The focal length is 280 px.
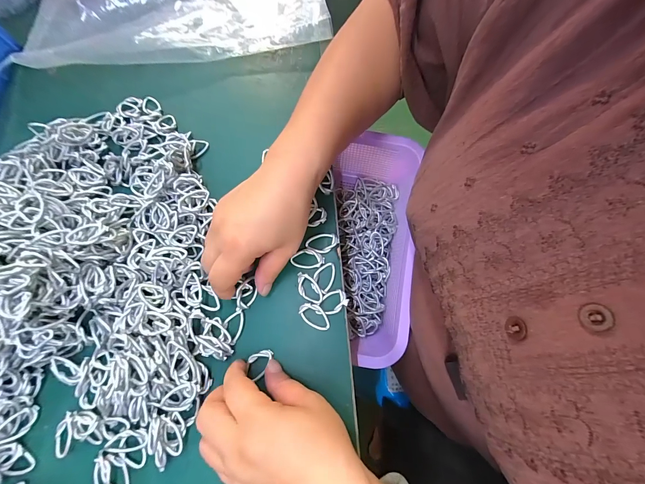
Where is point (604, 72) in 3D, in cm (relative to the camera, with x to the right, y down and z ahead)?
(13.6, -8.1, 13.6)

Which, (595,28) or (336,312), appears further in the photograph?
(336,312)

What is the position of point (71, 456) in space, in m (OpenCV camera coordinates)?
(-0.213, 0.182, 0.241)

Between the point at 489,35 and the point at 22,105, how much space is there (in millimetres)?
502

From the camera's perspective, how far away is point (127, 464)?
0.233m

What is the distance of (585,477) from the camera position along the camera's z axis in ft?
0.426

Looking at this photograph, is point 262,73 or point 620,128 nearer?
point 620,128

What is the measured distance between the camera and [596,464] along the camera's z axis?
12.7 cm

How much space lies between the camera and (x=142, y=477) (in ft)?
0.756

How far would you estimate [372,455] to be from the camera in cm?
68.3

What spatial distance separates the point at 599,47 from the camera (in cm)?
13.7

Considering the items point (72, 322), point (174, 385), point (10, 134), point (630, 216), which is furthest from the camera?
point (10, 134)

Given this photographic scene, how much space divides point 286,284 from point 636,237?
233mm

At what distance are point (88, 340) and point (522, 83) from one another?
1.256ft

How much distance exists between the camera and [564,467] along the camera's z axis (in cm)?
13.8

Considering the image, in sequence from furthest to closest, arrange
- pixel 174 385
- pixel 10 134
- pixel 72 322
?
1. pixel 10 134
2. pixel 72 322
3. pixel 174 385

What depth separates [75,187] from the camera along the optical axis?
11.52 inches

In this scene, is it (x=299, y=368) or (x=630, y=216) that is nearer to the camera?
(x=630, y=216)

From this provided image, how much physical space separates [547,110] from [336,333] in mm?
217

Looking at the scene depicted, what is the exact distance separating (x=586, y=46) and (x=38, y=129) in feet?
1.566

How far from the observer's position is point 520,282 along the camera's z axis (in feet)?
0.534

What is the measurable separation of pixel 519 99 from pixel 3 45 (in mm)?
560

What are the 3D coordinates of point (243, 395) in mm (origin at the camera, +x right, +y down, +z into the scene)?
(-56, 109, 202)
